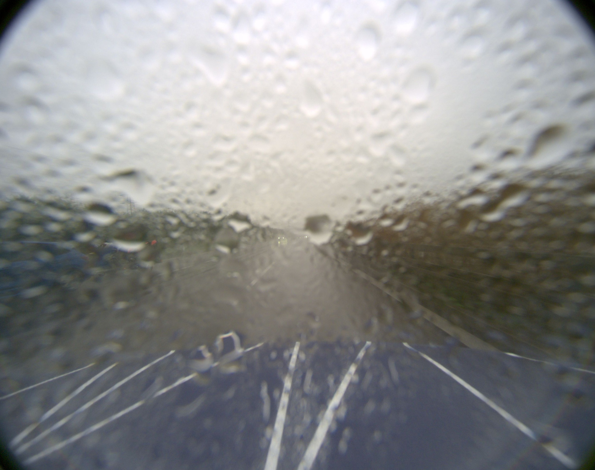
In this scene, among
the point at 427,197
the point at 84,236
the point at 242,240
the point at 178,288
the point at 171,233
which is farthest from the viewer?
the point at 242,240

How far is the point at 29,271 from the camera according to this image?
5280 mm

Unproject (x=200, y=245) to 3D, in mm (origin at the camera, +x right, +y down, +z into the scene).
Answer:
(-16060, 1337, 34063)

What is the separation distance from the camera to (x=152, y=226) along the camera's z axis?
93.2 feet

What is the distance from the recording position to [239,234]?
61.9 meters

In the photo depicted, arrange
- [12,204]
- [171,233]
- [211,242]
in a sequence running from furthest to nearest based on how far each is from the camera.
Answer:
1. [211,242]
2. [171,233]
3. [12,204]

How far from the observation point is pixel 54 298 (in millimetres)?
5646

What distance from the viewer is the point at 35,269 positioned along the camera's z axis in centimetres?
543

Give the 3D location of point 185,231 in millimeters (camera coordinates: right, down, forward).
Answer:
(-18965, -982, 34980)

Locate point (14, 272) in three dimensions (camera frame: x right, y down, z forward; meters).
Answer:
(-6.81, 0.85, 5.01)

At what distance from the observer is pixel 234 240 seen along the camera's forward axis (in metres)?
51.5

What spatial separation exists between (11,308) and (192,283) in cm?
394

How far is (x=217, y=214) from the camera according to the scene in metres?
49.1

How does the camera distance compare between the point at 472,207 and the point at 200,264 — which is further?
the point at 200,264

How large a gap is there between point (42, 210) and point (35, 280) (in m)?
16.2

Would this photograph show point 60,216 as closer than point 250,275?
No

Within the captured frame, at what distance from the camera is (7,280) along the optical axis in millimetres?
4899

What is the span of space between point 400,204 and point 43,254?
11533 millimetres

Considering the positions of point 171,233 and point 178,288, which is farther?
point 171,233

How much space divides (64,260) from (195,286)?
12.0 ft

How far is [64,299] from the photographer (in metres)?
5.82

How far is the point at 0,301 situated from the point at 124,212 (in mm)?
23891

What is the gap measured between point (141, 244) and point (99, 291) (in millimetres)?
2767
